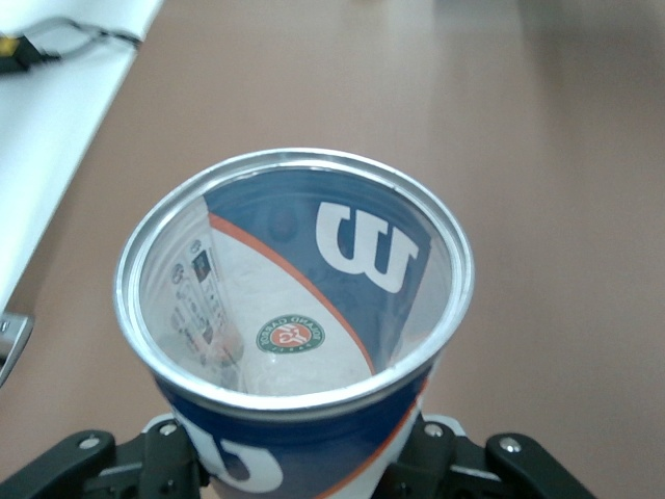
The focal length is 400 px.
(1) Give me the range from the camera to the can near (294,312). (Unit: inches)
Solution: 6.6 in
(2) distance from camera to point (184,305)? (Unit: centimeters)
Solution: 13.5 cm
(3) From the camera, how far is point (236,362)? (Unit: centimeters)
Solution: 17.1 cm
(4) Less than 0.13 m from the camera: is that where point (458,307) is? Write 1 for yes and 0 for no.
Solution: 1
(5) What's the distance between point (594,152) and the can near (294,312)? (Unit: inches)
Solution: 14.1 in
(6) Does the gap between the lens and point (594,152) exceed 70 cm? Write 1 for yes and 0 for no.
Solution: 0
